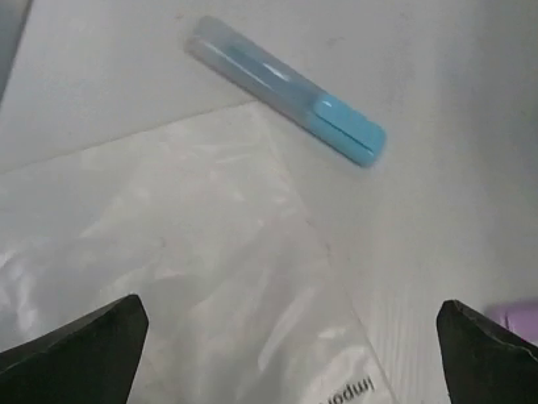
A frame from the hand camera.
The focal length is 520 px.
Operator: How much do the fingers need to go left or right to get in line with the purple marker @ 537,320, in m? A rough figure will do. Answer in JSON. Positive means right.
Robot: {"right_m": 0.13}
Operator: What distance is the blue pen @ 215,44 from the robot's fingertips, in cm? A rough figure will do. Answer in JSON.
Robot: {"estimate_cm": 19}
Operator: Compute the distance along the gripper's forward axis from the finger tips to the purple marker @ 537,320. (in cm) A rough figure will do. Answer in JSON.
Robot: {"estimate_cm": 8}
